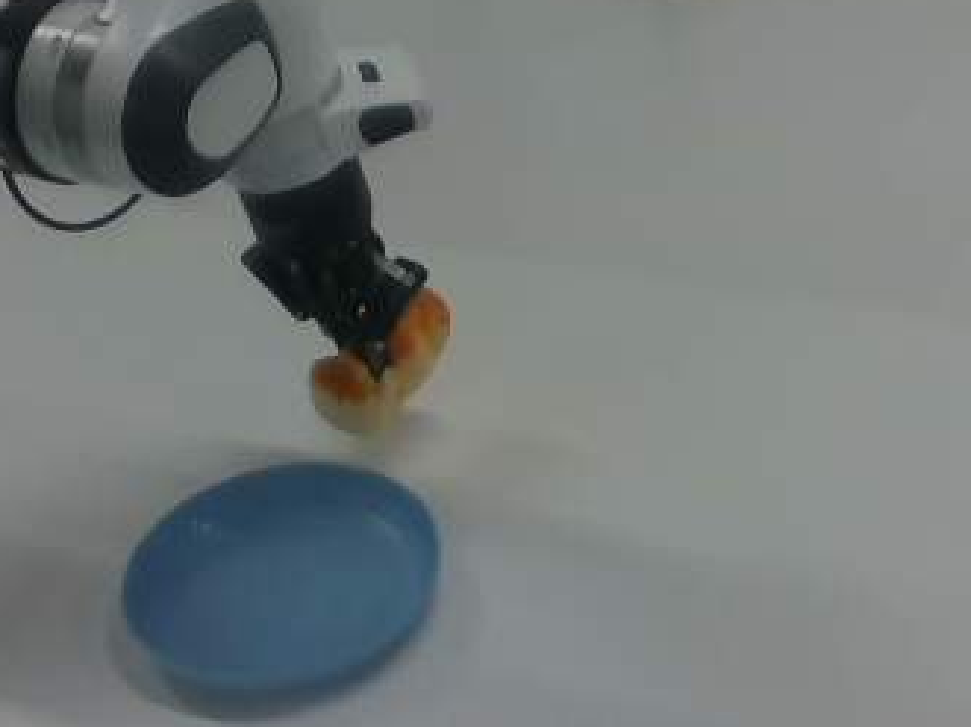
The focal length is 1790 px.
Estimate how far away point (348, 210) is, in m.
1.05
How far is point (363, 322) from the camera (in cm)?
111.5
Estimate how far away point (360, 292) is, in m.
1.09
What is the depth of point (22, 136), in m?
0.93
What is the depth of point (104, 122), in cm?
88.7
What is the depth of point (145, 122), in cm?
88.3
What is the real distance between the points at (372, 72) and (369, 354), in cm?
20.1
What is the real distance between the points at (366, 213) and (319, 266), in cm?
5.2
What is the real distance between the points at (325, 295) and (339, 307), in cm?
2.2
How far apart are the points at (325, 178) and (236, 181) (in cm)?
5.2
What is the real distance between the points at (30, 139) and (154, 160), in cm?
7.5
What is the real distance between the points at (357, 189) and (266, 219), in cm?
5.7
